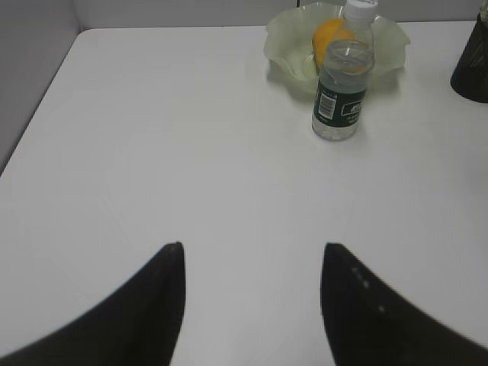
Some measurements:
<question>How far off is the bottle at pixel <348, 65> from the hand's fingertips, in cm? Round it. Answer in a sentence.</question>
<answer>The fingertips are 34 cm from the bottle at pixel <348, 65>.</answer>
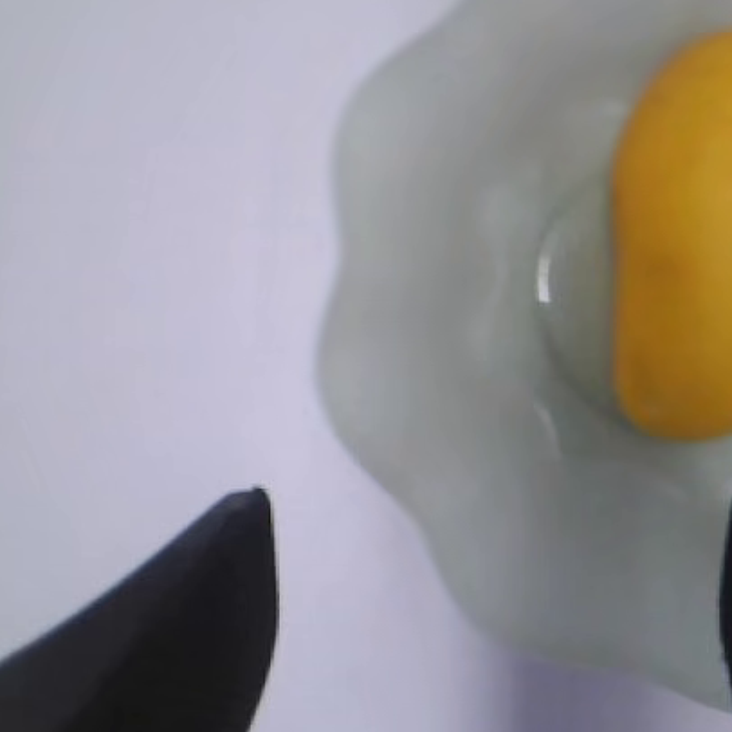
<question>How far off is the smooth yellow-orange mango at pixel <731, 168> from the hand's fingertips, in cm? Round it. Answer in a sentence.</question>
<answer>The fingertips are 15 cm from the smooth yellow-orange mango at pixel <731, 168>.</answer>
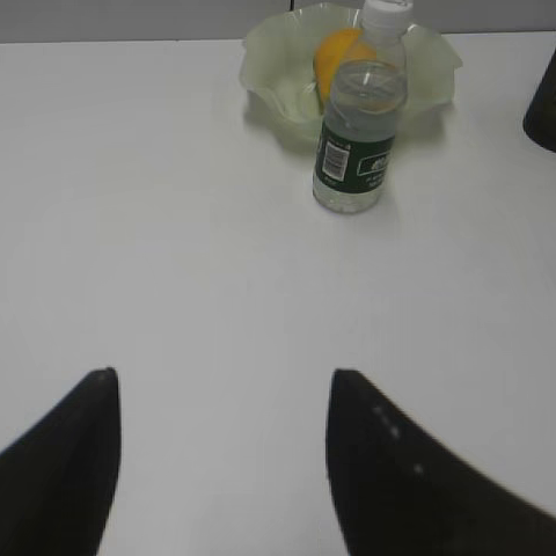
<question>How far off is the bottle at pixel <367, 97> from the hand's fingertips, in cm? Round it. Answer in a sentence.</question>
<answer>The fingertips are 34 cm from the bottle at pixel <367, 97>.</answer>
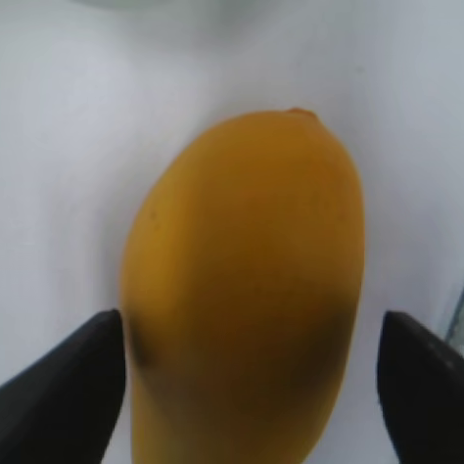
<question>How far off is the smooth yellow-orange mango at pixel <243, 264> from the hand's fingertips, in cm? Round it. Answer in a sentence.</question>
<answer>The fingertips are 3 cm from the smooth yellow-orange mango at pixel <243, 264>.</answer>
